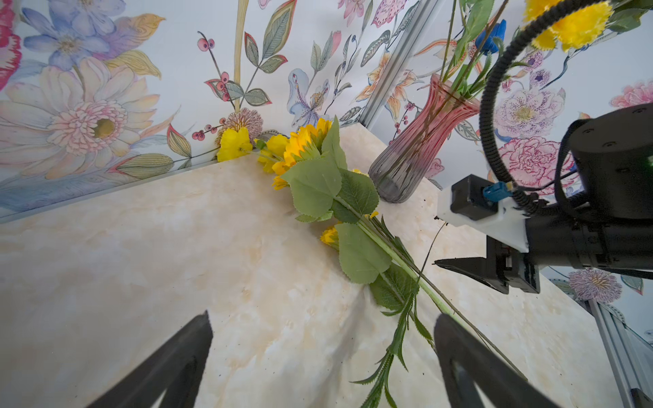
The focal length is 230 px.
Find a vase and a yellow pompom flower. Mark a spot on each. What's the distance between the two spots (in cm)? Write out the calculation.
Vase: at (398, 170), depth ≈ 44.4 cm
Yellow pompom flower: at (236, 145), depth ≈ 37.3 cm
Difference across the image ≈ 28.7 cm
Depth difference = 44.4 - 37.3 = 7.1 cm
Total distance = √(difference across the image² + depth difference²) = √(28.7² + 7.1²) = 29.6 cm
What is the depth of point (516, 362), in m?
0.341
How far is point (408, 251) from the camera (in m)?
0.405
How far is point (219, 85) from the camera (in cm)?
30.5
